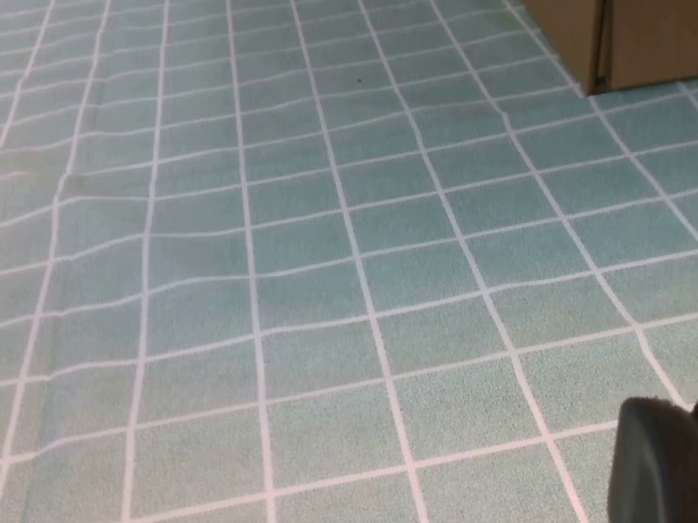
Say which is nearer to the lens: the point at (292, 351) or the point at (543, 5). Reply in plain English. Of the point at (292, 351) and the point at (543, 5), the lower depth value goes to the point at (292, 351).
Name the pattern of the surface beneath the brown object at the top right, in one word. Grid
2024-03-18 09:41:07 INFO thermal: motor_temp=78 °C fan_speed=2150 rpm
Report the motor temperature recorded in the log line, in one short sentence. The motor temperature was 78 °C.
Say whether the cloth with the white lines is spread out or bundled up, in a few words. Spread out, slightly wrinkled
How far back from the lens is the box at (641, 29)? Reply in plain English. From the viewpoint of this photo, the box at (641, 29) is 15.5 inches away.
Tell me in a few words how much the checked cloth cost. Can't tell from the photo
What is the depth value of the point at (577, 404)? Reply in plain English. The distance from the camera to the point at (577, 404) is 10.8 inches.
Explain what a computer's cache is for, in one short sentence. A cache keeps frequently used data close at hand so it can be accessed faster.
